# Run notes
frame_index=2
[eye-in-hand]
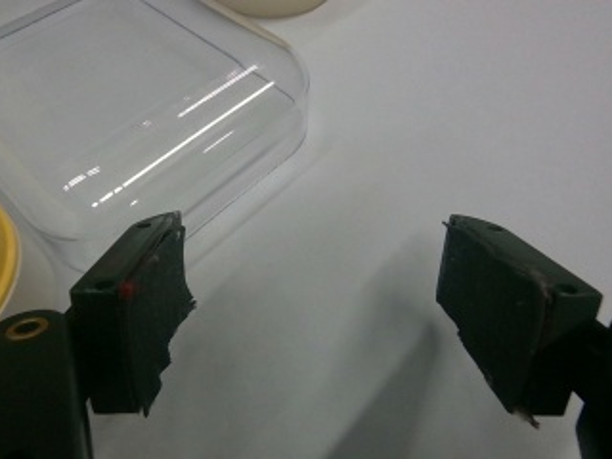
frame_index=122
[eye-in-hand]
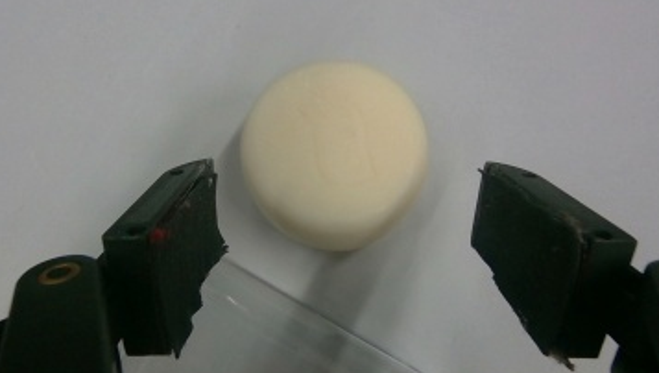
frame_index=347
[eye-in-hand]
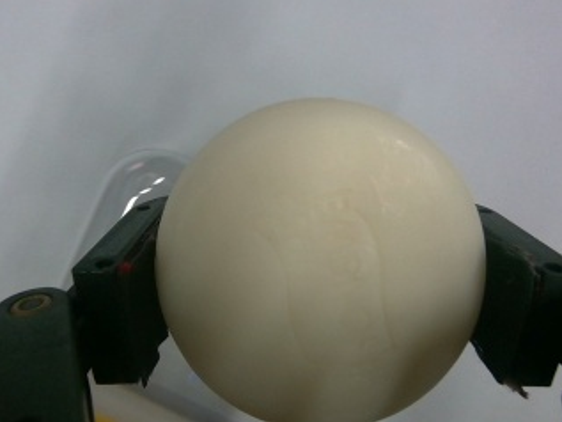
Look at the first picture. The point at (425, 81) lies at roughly 16.1 centimetres from the camera.
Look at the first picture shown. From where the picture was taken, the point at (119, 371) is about 6.6 centimetres away.
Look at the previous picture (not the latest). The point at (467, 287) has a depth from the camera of 15.5 centimetres.
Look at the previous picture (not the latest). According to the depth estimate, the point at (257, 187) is 13.1 centimetres from the camera.
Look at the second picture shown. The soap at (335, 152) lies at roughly 13.1 centimetres from the camera.
